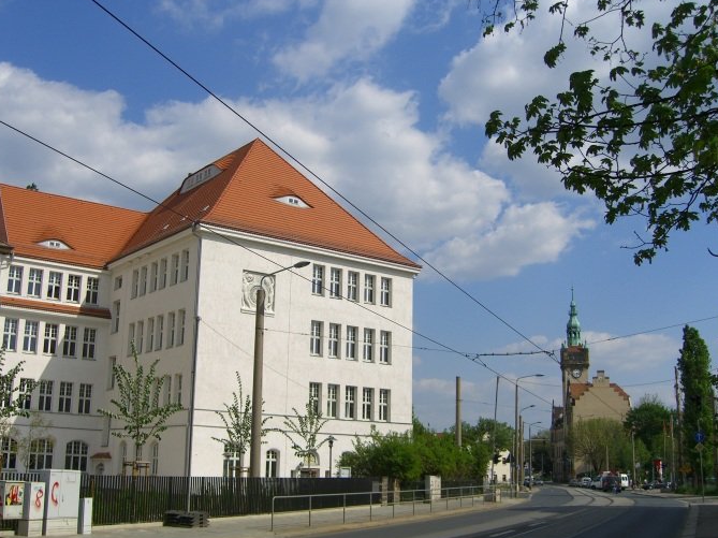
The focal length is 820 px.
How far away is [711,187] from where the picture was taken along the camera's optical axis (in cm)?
1002

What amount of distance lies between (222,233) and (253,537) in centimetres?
2453

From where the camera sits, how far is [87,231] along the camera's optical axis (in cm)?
5652

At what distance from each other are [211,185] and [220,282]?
9.65 metres

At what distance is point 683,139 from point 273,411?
124ft

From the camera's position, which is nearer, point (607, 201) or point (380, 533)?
point (607, 201)

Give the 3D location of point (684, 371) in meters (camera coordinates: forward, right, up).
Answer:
(65.17, 25.74, -8.08)

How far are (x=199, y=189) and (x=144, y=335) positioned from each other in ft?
35.4

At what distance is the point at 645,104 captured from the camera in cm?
914

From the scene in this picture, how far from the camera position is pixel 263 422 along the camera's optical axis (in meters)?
43.6

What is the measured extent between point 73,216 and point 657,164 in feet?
174

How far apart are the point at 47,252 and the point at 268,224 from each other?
49.6ft

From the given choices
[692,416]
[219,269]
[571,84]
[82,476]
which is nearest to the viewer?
[571,84]

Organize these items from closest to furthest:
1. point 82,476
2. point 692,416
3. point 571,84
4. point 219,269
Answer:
point 571,84, point 82,476, point 219,269, point 692,416

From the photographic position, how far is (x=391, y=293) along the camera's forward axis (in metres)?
51.9

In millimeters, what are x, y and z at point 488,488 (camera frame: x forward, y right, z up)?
(48311, 7646, -12899)

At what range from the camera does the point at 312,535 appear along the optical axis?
23911mm

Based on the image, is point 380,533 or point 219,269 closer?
point 380,533

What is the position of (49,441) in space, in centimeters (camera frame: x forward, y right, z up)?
(4789, -1812, -1013)

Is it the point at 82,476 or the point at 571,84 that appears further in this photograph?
the point at 82,476

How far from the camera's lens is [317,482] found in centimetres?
3357

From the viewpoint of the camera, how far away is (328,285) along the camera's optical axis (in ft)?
160

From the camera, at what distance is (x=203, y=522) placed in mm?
24869
